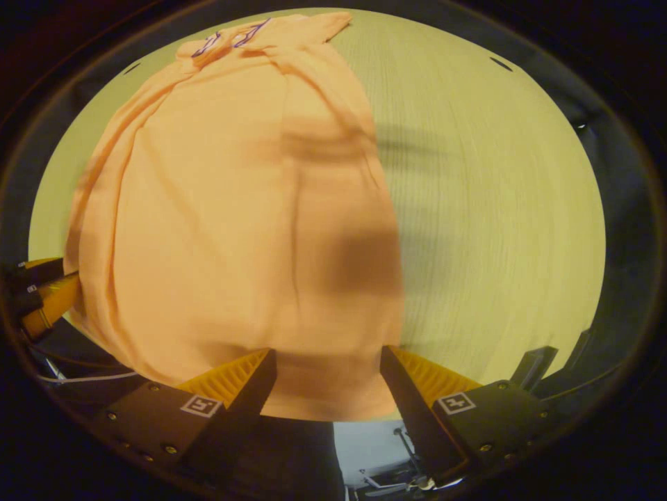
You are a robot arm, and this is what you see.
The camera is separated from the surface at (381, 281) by 12.6cm.
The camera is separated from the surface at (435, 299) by 12.7cm.
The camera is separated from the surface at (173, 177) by 12.1cm.
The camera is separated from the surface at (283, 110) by 12.3cm.
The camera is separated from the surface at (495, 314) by 12.7cm.
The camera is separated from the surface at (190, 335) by 12.5cm.
